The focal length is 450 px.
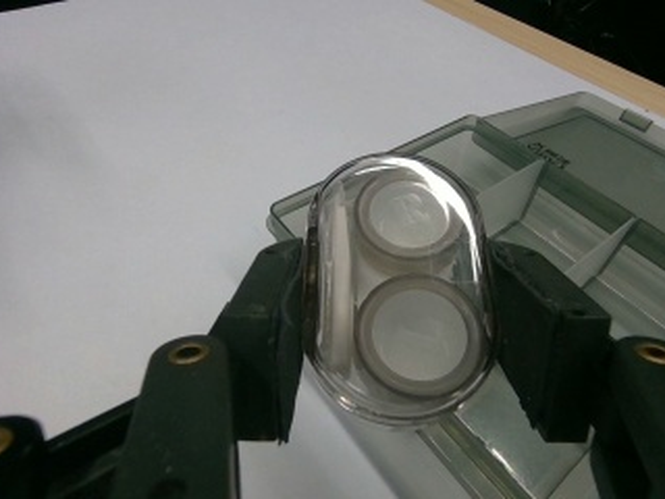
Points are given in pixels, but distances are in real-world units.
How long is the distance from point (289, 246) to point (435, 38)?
368 mm

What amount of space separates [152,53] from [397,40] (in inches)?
8.01

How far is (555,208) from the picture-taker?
22.6cm

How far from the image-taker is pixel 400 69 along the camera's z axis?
0.36m

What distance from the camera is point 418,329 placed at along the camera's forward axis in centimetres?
7.6

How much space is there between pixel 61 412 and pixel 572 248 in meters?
0.24

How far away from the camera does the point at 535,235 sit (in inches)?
9.25

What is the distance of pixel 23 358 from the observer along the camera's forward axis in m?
0.19

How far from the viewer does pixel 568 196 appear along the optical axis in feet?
0.70

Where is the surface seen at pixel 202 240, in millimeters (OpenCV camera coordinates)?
(-65, -5, 234)

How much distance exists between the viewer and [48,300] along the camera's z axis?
0.21 meters

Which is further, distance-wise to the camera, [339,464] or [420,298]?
[339,464]

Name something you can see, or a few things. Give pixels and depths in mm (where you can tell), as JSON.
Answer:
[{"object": "clear capsule", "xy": [397, 292]}, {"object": "organizer box", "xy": [649, 258], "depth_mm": 194}]

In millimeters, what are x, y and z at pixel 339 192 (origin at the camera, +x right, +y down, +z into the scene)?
(2, -11, 88)

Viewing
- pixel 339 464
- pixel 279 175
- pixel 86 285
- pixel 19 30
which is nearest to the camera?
pixel 339 464

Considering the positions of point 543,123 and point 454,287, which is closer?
point 454,287

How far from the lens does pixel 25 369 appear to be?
0.612 ft

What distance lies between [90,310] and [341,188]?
0.16 m
